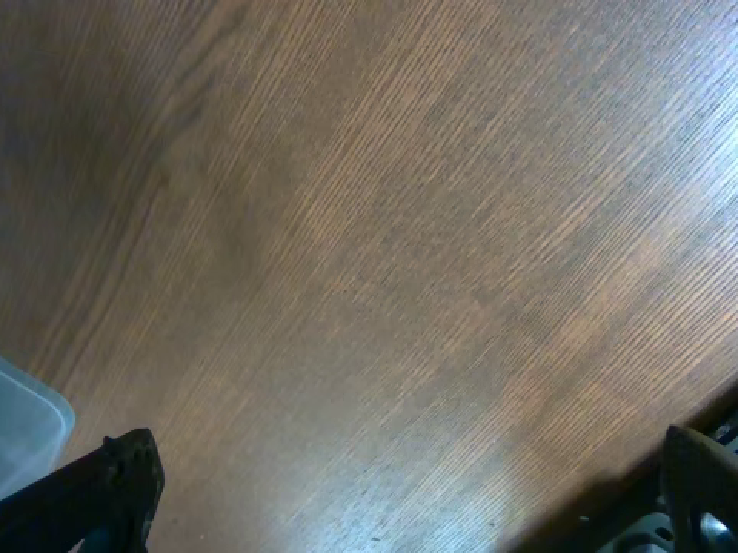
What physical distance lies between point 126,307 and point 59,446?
0.426 ft

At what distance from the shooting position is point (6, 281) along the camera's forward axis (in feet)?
1.100

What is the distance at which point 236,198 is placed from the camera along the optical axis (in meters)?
0.279

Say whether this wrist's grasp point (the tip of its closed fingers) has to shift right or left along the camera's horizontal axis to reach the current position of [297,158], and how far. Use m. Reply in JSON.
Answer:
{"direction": "left", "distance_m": 0.043}

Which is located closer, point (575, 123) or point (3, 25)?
point (575, 123)

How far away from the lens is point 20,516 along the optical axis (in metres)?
0.066

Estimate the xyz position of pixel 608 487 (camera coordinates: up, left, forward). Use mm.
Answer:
(-128, -144, 291)

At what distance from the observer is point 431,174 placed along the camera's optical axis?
0.251 metres

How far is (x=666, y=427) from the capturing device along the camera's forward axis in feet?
0.886

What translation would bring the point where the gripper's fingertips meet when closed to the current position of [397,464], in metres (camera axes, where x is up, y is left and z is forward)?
(-0.086, -0.013, 0.224)

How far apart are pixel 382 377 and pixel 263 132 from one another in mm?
153

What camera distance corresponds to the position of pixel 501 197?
0.247m

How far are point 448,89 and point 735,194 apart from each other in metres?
0.144

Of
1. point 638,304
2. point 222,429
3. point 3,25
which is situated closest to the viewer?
point 638,304

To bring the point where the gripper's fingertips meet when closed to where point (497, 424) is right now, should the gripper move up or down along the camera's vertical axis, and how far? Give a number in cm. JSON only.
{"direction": "down", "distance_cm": 5.4}

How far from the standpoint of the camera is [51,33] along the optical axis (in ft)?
0.882

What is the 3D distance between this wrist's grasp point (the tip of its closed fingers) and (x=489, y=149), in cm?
18.3

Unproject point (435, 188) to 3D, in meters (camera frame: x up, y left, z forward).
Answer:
(0.045, -0.034, 0.253)

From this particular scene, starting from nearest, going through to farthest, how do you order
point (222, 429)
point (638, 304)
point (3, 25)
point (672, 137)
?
point (672, 137), point (638, 304), point (3, 25), point (222, 429)

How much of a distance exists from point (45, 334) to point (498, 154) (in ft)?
1.027

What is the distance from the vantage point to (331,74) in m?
0.245

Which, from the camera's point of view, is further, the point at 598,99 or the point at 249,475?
the point at 249,475

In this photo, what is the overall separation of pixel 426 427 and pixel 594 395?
0.327 ft

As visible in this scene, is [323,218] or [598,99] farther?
[323,218]

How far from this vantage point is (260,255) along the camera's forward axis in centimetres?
28.8

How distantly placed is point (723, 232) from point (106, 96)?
324mm

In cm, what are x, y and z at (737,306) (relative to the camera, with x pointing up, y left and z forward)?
(-1.5, -18.7, 24.0)
